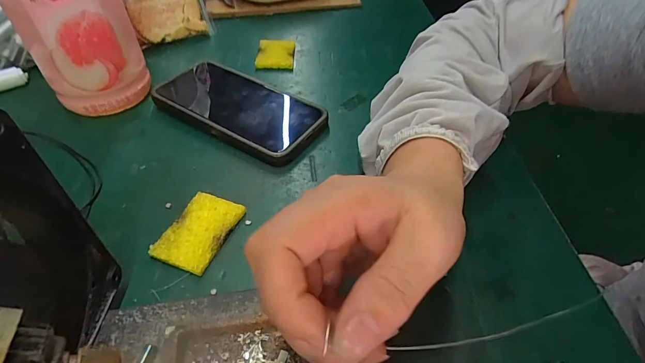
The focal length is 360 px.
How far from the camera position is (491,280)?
22.3 cm

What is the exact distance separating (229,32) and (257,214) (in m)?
0.291

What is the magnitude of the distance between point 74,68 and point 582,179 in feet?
2.096

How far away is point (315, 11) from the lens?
19.56 inches

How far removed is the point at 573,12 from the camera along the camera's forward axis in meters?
0.253

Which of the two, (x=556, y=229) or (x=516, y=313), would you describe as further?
(x=556, y=229)

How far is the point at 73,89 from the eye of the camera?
0.308 m

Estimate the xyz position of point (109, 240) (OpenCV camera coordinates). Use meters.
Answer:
(-0.142, 0.040, 0.242)

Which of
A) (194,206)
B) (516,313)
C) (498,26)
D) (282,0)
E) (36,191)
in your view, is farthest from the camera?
(282,0)

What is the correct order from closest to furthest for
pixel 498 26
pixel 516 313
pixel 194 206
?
1. pixel 516 313
2. pixel 194 206
3. pixel 498 26

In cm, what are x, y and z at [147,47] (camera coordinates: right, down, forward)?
(-20.1, -15.4, 41.7)

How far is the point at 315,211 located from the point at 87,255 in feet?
0.434

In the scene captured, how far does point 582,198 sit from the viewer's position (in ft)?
1.783

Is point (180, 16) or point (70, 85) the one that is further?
point (180, 16)

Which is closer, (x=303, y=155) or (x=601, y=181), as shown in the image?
(x=303, y=155)

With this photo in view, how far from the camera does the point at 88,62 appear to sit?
0.296 m

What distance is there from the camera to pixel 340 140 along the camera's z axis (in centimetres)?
31.7

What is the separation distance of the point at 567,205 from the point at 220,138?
1.687 ft

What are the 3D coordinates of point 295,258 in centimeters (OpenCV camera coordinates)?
(-0.9, 2.6, 12.3)

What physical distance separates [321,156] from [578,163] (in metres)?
0.434

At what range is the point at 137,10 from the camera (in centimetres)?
39.7

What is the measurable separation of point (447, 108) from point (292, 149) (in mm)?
122

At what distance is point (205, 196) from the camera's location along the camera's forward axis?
0.262 meters
